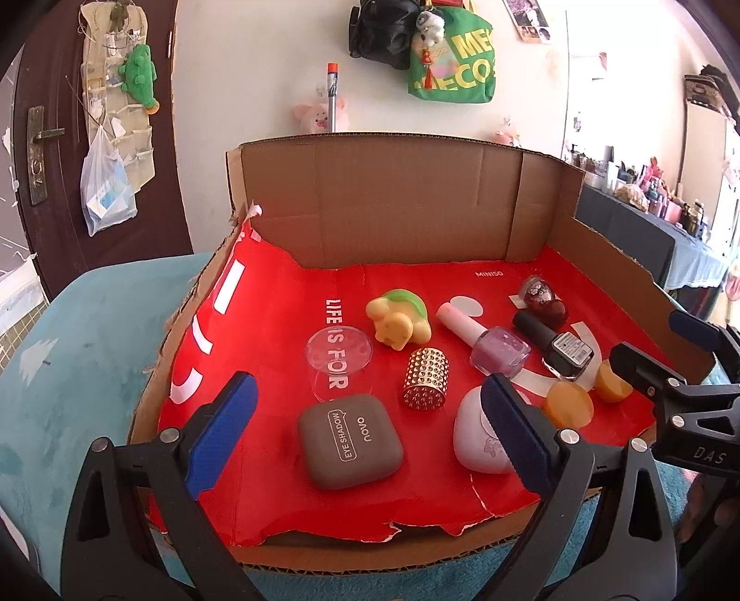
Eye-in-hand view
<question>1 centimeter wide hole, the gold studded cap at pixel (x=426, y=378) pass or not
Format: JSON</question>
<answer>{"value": false}</answer>
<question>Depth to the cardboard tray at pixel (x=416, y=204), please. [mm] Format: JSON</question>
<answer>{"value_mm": 268}</answer>
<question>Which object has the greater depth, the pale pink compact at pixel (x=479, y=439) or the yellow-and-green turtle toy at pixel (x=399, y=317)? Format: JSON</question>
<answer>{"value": "yellow-and-green turtle toy"}</answer>
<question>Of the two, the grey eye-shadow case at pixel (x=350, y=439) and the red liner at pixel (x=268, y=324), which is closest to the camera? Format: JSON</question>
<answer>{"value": "grey eye-shadow case"}</answer>
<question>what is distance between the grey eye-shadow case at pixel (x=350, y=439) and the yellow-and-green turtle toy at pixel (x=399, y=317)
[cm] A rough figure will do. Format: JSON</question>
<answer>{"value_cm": 8}</answer>
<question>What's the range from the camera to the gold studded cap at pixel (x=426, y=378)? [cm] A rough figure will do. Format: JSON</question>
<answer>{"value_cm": 15}</answer>
